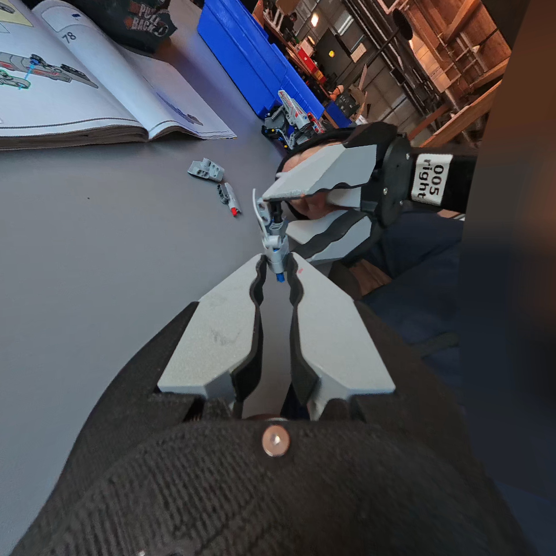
Range to the spot at pixel (48, 219)? (Unit: centimetres)
Answer:
12.8
Can you tell how far the spot at pixel (346, 341) is from the camera? (Unit: centimetres)
Answer:
7.7
Could you estimate how far the spot at pixel (374, 510) is from the camera? (Unit: centimetres)
Answer:
4.1
